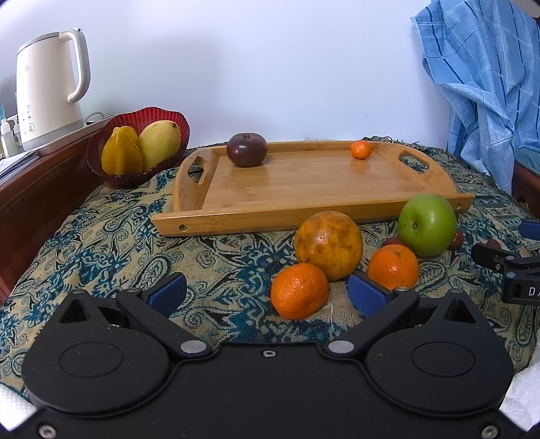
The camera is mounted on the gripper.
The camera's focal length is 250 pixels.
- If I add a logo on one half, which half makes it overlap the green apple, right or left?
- Right.
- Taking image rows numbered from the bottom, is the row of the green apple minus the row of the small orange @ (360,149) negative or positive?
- Negative.
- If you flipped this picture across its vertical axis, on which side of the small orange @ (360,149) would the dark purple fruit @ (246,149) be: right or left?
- Right.
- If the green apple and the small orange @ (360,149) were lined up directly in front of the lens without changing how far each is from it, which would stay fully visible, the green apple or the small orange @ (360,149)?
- The green apple.
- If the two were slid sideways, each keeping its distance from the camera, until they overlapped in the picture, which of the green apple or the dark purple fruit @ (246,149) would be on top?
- The green apple.
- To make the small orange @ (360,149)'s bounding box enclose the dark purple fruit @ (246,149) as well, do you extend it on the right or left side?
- Left.
